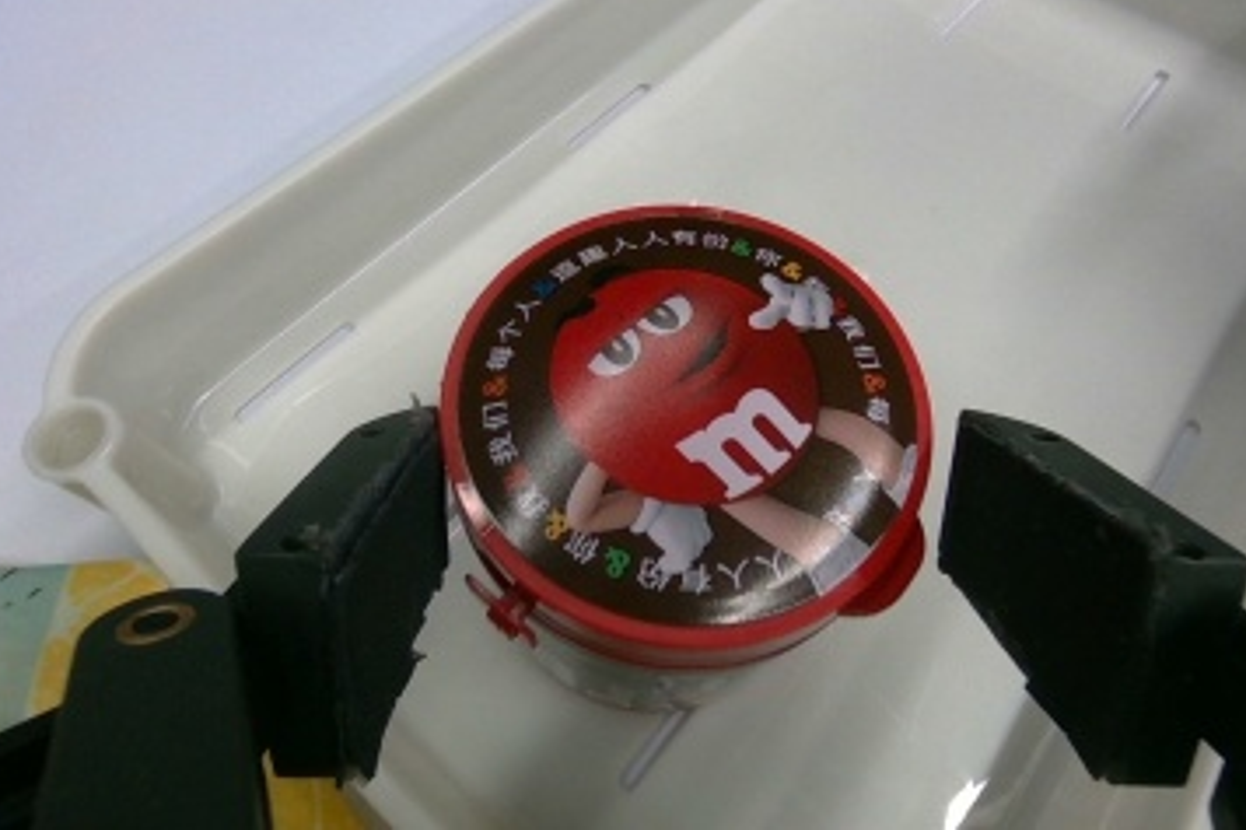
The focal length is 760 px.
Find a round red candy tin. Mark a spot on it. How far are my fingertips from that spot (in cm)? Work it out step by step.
Where the fingertips would meet: at (694, 460), depth: about 11.4 cm
Round red candy tin: at (687, 400), depth: about 8.3 cm
Ahead = object depth - fingertip depth = 8.3 - 11.4 = -3.1 cm
Right of the fingertips: about -0.3 cm
Down from the fingertips: about -0.9 cm
Distance = sqrt(ahead^2 + right^2 + down^2) = sqrt((-3.1)^2 + (-0.3)^2 + (-0.9)^2) = 3.2 cm
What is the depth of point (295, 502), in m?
0.074
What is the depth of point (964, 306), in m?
0.201
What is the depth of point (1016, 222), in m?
0.214
